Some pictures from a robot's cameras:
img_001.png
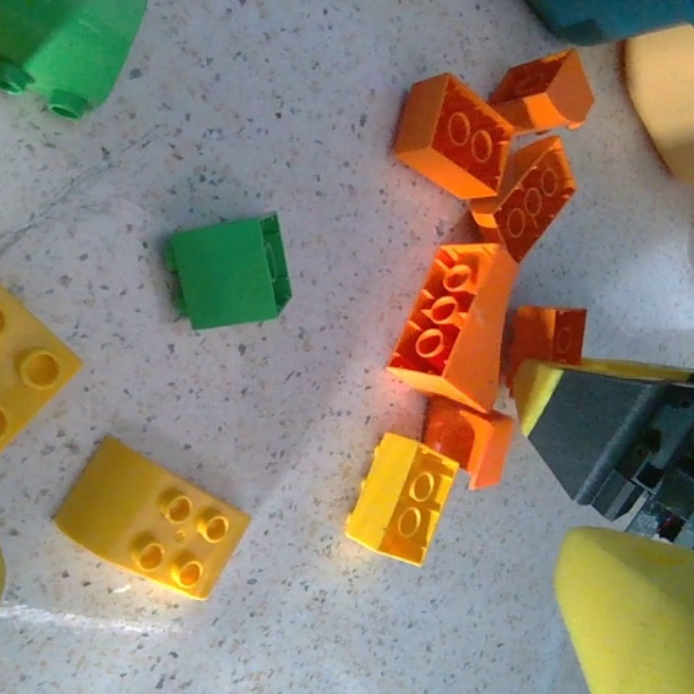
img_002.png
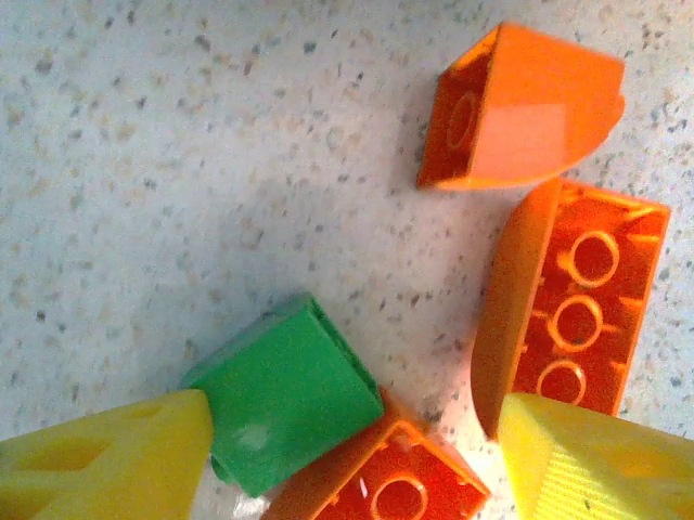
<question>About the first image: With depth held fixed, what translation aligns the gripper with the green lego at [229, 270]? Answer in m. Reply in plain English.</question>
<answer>Move 0.015m to the left and 0.015m up to align with the green lego at [229, 270].</answer>
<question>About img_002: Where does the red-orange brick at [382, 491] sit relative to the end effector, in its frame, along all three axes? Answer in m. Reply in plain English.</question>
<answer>Should be 0.007m to the right, 0.022m down and 0.003m back.</answer>
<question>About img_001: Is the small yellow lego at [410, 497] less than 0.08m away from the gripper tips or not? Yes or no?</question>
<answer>No</answer>
